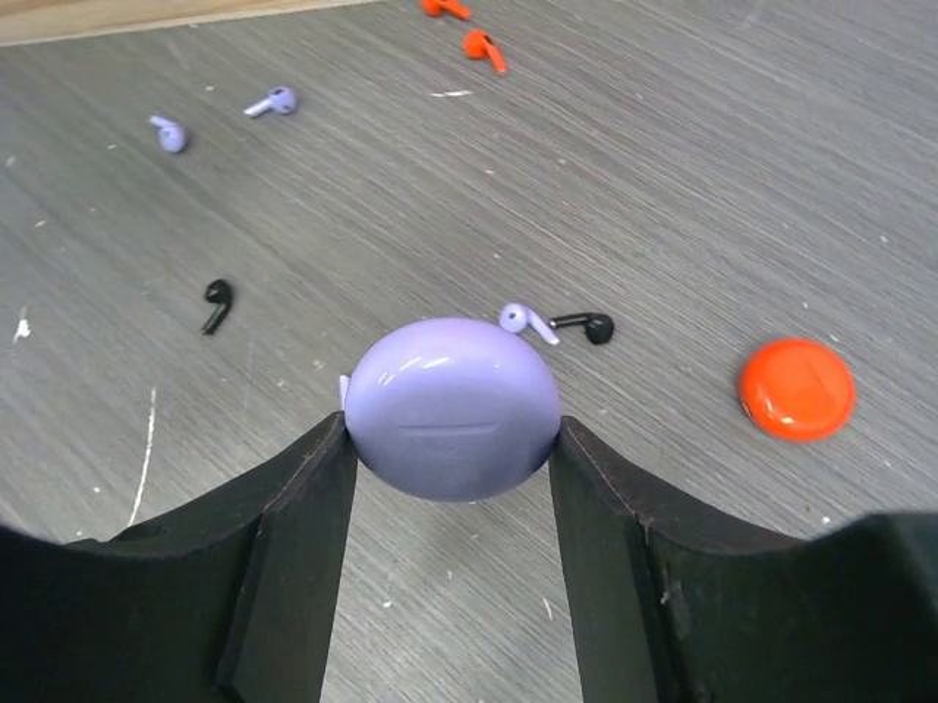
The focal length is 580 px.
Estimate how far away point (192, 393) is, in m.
0.31
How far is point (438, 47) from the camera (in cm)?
36.1
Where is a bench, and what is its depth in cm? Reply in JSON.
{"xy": [704, 176], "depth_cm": 32.0}
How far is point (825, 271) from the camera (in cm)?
29.9
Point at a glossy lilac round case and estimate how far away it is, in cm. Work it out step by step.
Position in the image: (456, 412)
Endpoints: (356, 448), (549, 371)
Span in pixels = √((549 − 356)² + (448 − 371)²) = 208 px
True span ≈ 4.6 cm
Distance = focal length × true span / span in pixels = 580 × 4.6 / 208 = 12.8 cm
